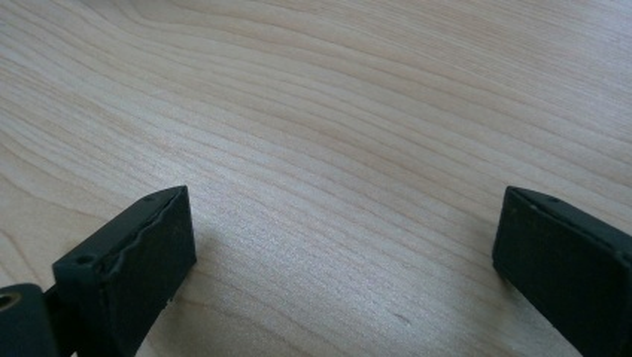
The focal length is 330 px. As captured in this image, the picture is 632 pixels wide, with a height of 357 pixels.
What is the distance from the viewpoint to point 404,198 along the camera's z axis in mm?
104

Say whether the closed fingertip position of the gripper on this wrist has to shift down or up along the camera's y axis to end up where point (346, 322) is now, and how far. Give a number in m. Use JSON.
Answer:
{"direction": "down", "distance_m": 0.032}

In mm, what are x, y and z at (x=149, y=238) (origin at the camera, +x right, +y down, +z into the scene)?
(-33, 12, 64)

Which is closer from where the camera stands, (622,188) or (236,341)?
(236,341)

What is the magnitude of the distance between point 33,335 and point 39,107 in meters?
0.111

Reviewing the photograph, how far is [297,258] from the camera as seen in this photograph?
95 millimetres

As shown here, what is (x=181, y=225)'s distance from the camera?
0.251 feet

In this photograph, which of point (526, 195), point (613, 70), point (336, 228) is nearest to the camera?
point (526, 195)

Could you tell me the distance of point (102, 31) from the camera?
0.141 metres

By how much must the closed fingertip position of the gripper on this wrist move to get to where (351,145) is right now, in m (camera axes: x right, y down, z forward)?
(0.004, -0.018, 0.001)

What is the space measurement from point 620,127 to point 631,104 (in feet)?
0.043

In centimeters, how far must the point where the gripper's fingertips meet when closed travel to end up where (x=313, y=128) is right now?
2.6

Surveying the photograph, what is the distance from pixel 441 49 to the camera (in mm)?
135

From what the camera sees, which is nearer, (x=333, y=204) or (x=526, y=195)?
(x=526, y=195)

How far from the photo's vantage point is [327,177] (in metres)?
0.107

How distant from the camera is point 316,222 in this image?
100 mm

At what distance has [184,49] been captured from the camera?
135 millimetres

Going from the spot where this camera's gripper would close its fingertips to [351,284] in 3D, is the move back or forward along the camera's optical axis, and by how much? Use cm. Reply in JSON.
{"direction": "back", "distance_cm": 2.1}

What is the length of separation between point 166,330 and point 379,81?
110 millimetres

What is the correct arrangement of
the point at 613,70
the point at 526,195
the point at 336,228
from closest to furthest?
the point at 526,195 < the point at 336,228 < the point at 613,70

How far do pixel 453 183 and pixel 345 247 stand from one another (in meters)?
0.042

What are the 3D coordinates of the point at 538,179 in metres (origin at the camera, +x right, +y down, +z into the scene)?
(0.074, 0.000, 0.107)

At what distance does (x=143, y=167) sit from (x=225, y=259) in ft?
0.146

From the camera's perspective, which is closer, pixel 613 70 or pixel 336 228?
pixel 336 228

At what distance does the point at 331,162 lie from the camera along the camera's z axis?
0.110 metres

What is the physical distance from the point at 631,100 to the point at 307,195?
128 mm

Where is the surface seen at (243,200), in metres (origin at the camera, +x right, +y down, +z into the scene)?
(-0.023, 0.007, 0.104)
